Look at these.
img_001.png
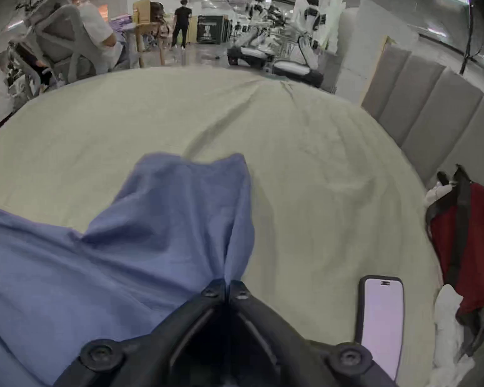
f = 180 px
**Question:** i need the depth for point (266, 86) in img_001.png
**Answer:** 0.488 m

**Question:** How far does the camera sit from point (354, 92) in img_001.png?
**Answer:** 2.037 m

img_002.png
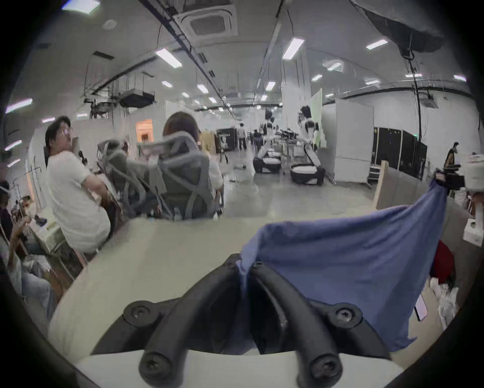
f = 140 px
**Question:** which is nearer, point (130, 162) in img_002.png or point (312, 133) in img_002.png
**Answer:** point (130, 162) in img_002.png

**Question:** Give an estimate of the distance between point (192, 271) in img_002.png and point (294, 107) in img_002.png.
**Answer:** 5.820 m

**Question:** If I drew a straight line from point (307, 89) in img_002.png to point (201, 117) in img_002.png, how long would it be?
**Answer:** 5.134 m

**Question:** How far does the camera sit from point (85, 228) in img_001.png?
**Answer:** 0.137 m

